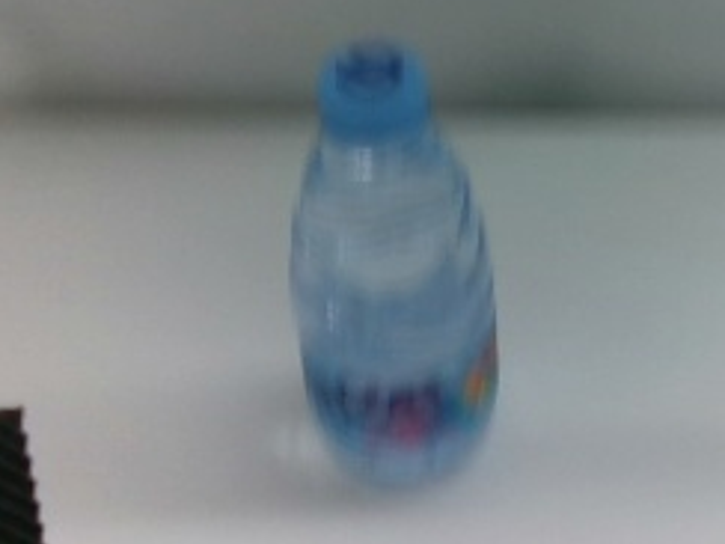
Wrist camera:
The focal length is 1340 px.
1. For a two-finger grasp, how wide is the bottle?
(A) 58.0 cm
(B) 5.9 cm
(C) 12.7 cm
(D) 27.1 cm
(B)
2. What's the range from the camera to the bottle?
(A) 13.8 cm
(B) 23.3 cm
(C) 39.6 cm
(C)
